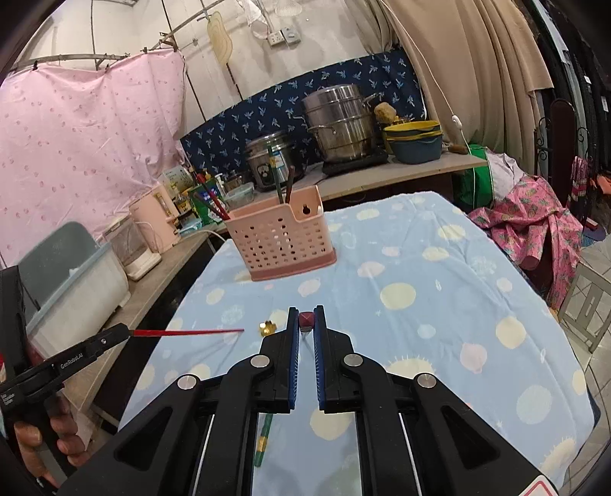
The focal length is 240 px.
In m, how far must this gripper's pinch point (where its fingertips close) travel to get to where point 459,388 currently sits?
0.201

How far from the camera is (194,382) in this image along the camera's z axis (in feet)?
0.197

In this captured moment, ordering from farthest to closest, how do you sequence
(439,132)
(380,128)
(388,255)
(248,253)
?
(380,128), (439,132), (248,253), (388,255)

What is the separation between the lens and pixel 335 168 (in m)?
0.924

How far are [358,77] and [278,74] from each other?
47.5cm

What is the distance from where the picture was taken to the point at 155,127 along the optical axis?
0.981 meters

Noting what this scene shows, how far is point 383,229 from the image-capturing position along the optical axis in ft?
1.667

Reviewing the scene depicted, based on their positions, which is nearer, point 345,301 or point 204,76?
point 345,301

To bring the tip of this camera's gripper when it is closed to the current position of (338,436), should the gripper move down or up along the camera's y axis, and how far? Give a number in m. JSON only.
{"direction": "down", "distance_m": 0.151}

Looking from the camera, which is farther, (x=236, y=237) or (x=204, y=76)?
(x=204, y=76)

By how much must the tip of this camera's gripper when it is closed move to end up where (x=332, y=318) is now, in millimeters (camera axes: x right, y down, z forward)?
(36, 55, 212)

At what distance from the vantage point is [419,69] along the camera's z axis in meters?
0.794

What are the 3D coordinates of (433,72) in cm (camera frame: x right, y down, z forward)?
(62.0, -90.4, 76.7)

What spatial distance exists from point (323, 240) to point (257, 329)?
202mm

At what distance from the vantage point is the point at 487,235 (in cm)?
36.0

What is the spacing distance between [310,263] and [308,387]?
0.837 ft

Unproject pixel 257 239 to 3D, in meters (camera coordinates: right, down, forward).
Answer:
(-0.095, -0.032, 0.442)

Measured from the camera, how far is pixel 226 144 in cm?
126.2

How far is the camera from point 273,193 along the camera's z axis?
105.5 centimetres

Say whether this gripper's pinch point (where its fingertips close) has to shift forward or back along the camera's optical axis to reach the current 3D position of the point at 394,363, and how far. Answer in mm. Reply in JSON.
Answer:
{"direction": "forward", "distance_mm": 115}

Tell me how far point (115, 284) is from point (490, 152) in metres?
1.515

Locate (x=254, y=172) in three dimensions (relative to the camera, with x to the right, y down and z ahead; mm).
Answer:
(-254, -403, 1064)

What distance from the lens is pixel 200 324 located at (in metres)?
0.423

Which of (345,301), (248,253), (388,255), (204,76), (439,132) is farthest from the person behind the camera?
(204,76)

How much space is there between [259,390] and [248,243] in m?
0.404

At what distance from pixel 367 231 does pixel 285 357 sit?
1.566 feet

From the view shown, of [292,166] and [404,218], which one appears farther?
[292,166]
